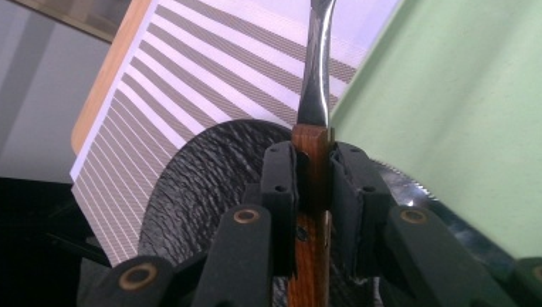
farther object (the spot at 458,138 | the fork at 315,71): The spot at 458,138
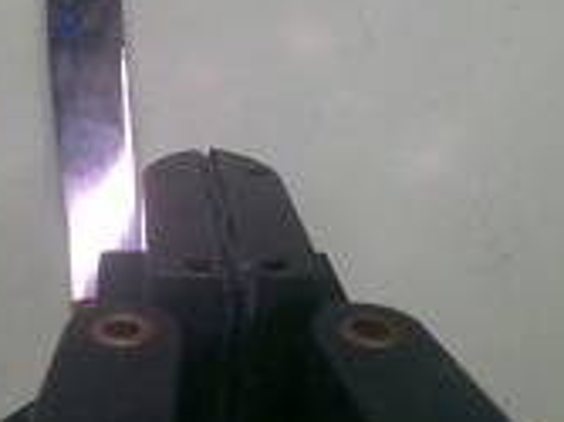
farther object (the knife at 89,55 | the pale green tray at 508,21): The pale green tray
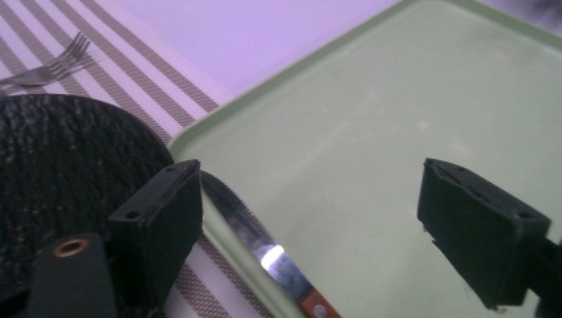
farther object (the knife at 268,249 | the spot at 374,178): The spot at 374,178
